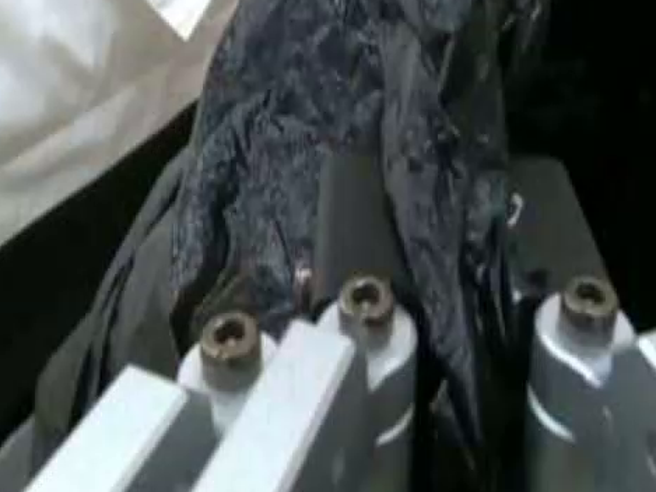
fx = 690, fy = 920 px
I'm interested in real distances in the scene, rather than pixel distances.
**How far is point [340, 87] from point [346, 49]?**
0.6 centimeters

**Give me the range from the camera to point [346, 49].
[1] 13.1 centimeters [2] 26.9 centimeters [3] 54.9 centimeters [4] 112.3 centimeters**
1

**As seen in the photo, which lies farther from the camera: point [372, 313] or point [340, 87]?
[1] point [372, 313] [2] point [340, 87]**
2

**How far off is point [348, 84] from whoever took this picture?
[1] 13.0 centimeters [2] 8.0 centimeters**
1

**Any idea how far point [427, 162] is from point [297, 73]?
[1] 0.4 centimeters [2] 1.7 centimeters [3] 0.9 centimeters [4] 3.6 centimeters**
4

